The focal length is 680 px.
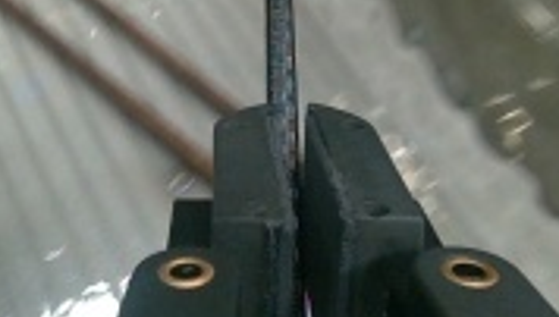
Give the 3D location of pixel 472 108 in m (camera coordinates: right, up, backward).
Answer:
(0.068, 0.018, -0.246)

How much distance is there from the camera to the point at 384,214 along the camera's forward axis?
0.08m

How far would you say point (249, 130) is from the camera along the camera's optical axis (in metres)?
0.10

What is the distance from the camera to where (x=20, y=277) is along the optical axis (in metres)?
0.19

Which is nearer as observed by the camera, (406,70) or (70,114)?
(70,114)

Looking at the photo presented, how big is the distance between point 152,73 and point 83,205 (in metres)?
0.05

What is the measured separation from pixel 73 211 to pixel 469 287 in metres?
0.15

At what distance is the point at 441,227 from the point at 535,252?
0.103 ft

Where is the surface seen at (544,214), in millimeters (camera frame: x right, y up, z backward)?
(85, -18, -229)

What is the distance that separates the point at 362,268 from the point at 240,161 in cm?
2.1

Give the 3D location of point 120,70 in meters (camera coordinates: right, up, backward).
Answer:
(-0.054, 0.030, -0.225)

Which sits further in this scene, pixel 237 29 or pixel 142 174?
pixel 237 29

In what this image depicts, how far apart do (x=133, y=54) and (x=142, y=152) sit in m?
0.04

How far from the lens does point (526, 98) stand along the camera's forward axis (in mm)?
253

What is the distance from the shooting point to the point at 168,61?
228 mm

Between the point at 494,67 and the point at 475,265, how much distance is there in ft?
0.65

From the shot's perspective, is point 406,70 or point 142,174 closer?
point 142,174

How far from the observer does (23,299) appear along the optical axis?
183mm

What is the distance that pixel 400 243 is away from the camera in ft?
0.26

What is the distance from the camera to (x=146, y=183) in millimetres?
207

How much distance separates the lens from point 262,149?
9.3cm
